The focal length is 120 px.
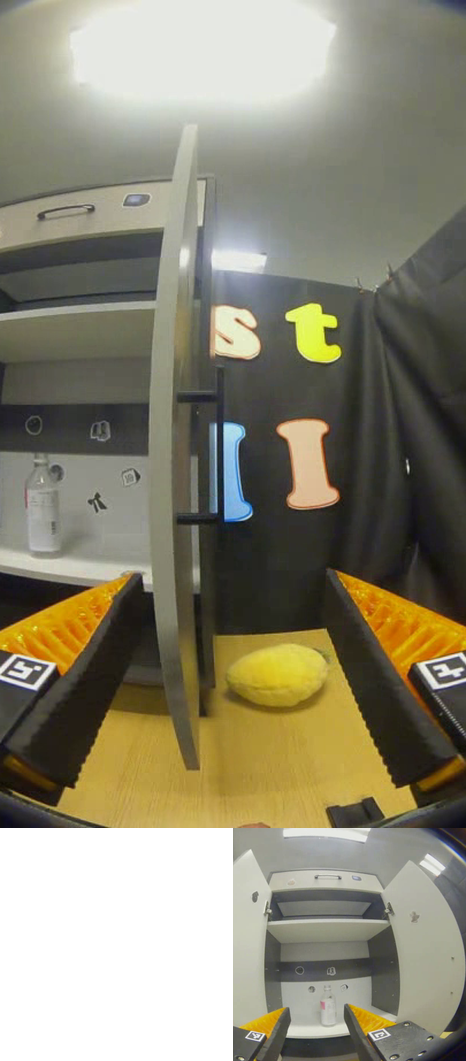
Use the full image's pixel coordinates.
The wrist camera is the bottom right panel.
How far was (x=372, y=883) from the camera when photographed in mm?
531

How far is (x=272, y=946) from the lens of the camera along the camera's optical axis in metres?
0.450

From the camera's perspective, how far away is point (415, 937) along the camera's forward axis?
0.369m

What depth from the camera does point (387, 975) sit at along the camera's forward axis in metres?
0.539

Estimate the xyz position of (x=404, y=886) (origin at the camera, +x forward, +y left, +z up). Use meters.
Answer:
(0.377, -0.226, 0.237)

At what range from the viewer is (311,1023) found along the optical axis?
441 mm

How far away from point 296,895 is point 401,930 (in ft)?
1.534

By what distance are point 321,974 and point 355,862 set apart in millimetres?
1445

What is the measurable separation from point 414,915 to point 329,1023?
585 millimetres

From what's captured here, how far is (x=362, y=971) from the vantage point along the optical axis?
69.0cm

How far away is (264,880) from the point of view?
0.998ft

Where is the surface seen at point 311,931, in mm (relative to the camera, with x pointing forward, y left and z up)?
(497, 161, 63)

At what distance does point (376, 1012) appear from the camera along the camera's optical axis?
53.7 centimetres

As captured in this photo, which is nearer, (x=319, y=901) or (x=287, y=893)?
(x=287, y=893)

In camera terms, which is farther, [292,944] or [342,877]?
[292,944]

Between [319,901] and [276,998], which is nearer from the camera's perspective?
[276,998]

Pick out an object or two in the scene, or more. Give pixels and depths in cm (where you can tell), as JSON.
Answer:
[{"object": "clear bottle", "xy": [328, 1006]}, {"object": "handle", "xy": [329, 875], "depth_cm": 47.6}]

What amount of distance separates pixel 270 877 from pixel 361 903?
1.601 ft
